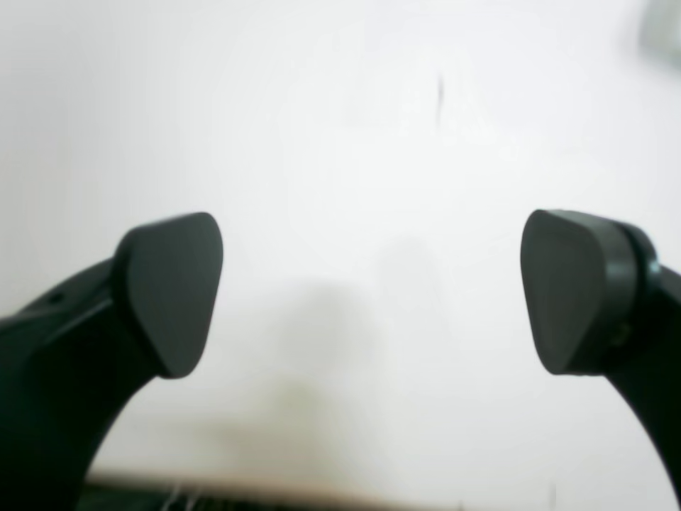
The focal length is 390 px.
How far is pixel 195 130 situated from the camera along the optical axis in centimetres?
24.2

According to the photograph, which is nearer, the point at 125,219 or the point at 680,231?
the point at 680,231

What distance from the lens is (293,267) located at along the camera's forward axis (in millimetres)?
195

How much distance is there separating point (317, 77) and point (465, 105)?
0.088 m

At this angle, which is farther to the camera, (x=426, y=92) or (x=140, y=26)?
(x=140, y=26)

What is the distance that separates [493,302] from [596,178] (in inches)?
2.99

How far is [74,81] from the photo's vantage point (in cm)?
28.8

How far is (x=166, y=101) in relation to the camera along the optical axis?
258mm

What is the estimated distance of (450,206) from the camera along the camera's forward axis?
0.180 metres

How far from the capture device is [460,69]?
0.199 m

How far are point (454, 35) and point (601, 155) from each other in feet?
0.336

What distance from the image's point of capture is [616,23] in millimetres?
184

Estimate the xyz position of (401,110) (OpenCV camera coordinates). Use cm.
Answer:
(3.3, -7.7, 20.2)

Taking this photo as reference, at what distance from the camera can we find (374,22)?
227mm

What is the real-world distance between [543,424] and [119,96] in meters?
0.309

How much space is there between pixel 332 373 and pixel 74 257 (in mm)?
170

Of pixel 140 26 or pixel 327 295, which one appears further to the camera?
pixel 140 26

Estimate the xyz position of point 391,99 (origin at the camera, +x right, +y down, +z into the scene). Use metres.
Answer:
(0.028, -0.084, 0.206)

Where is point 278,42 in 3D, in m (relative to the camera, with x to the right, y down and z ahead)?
(-0.038, -0.132, 0.245)

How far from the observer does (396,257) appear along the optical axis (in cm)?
18.1

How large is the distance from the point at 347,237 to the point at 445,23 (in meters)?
0.135
